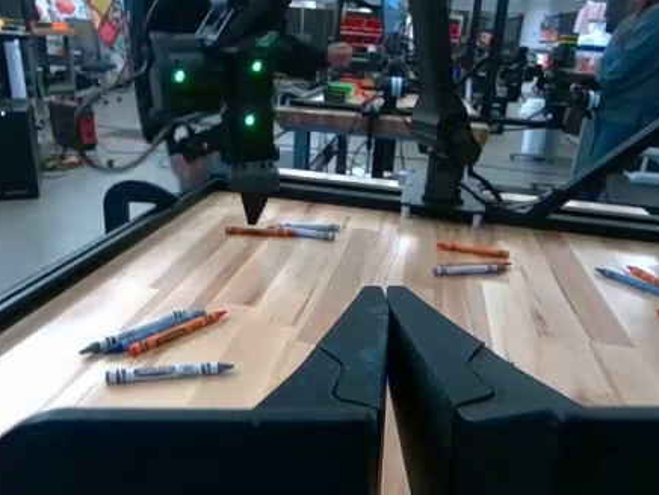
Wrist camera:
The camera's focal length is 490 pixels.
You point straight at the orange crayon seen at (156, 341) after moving 166 millimeters left and 172 millimeters down.
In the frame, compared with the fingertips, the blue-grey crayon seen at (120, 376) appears lower.
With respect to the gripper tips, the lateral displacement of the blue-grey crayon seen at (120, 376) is 176 millimeters left.
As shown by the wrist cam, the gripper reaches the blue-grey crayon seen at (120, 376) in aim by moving down.
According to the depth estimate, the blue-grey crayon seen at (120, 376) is 359 millimeters from the camera.
